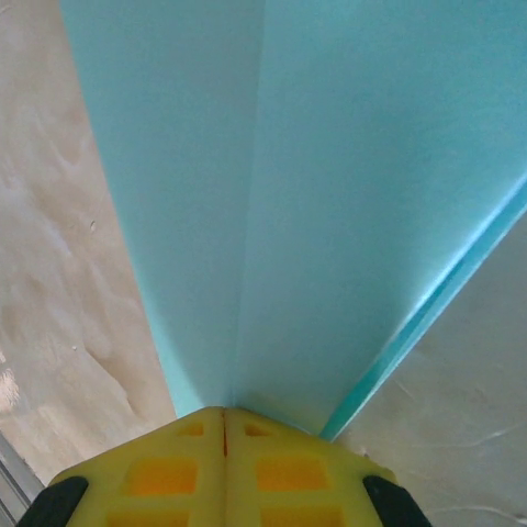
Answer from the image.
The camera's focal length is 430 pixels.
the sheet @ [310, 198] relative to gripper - 1.4 cm right, 5.2 cm up, 0.1 cm back
